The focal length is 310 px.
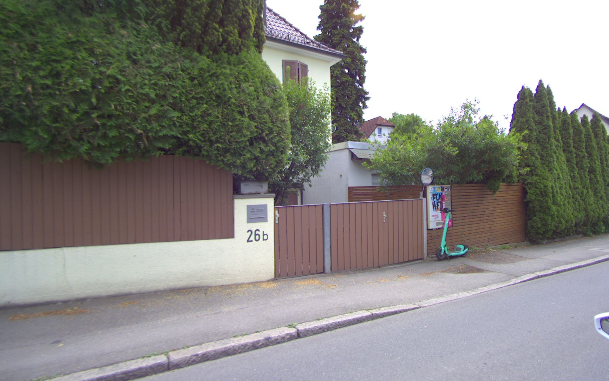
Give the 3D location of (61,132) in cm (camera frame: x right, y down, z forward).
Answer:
(-279, -66, 356)

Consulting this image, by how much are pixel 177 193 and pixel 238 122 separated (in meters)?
1.37

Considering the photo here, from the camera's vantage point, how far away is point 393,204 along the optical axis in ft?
22.9

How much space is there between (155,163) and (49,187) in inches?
49.1

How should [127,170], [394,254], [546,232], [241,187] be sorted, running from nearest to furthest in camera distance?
[127,170] → [241,187] → [394,254] → [546,232]

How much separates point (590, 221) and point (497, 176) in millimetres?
8138

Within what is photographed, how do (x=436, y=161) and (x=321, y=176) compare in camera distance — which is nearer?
(x=436, y=161)

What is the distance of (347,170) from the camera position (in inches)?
394

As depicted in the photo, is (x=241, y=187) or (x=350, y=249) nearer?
(x=241, y=187)

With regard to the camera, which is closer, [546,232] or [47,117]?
[47,117]

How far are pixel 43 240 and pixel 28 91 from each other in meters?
1.72

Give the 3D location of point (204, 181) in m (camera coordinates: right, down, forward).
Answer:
(-1.58, -0.17, 4.82)

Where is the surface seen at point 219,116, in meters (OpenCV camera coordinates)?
(-1.23, -1.04, 4.41)

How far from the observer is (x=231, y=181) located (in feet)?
17.6

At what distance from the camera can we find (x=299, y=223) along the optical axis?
5.76 metres

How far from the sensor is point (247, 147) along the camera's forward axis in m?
4.79

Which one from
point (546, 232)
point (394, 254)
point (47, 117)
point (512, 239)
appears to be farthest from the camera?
point (546, 232)

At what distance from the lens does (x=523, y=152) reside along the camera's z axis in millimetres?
10073

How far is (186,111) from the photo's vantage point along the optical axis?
4.18m

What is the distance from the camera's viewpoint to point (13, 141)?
3.45m

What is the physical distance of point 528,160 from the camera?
1001 centimetres

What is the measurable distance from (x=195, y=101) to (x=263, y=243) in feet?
7.92

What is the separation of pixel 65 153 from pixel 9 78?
86 cm
